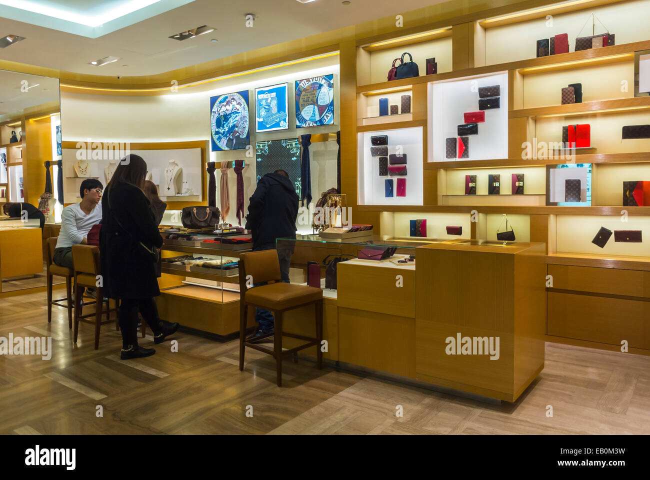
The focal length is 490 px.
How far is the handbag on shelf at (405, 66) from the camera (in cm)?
527.7
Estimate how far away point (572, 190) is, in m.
4.379
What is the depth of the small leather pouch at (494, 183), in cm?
502.7
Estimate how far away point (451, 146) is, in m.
5.156
